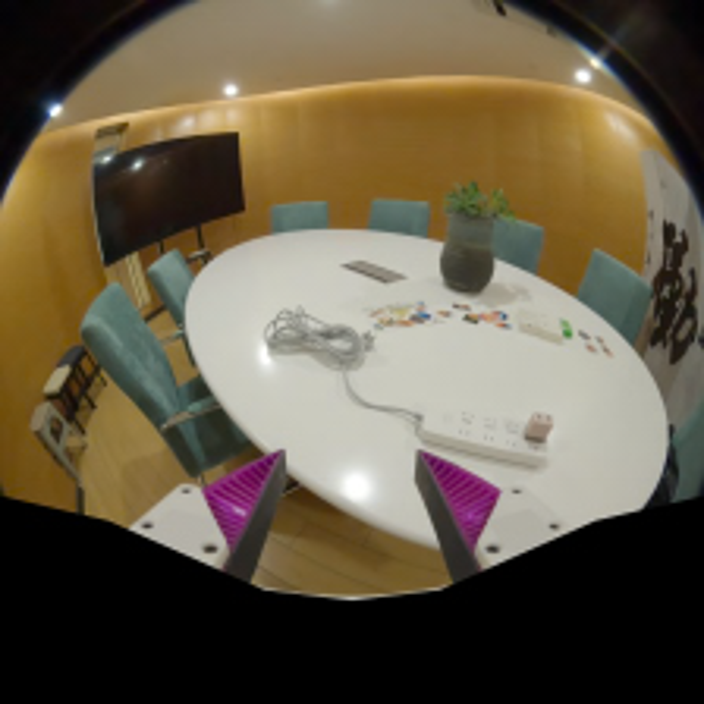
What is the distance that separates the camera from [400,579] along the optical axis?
0.79m

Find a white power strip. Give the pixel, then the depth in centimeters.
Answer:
(479, 429), 40.0 centimeters

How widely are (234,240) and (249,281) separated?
10.928 feet

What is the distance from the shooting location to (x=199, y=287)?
1103 mm

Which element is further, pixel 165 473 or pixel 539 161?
pixel 539 161

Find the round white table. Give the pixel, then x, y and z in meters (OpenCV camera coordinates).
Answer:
(347, 425), at (-0.009, 0.129, 0.462)

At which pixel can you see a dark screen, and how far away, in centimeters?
(158,190), 162.6 centimeters

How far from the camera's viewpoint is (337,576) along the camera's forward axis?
82.1 cm

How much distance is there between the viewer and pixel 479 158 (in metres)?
2.18

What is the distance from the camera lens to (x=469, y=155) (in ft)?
7.30

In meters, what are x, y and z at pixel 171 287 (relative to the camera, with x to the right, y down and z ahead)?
(-0.951, -0.334, 1.188)

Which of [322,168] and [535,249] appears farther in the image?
[322,168]

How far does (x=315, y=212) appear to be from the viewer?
2032 mm

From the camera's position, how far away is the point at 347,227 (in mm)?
3376

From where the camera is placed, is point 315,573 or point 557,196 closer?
point 315,573

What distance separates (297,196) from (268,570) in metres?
3.86

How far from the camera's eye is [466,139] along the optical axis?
2129 mm

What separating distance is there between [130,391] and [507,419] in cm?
86.3

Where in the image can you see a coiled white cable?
(306,331)

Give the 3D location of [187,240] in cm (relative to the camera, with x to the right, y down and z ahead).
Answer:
(-271.3, -181.5, 364.0)

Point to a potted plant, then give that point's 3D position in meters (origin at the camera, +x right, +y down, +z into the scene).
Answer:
[473,234], at (0.387, -0.376, 0.766)

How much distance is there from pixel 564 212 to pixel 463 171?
47.79 inches
